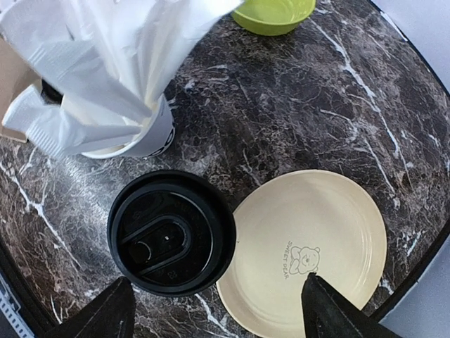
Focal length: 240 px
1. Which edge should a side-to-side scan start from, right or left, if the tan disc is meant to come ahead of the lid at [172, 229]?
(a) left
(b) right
(b) right
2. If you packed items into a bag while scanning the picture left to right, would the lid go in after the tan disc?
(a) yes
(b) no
(b) no
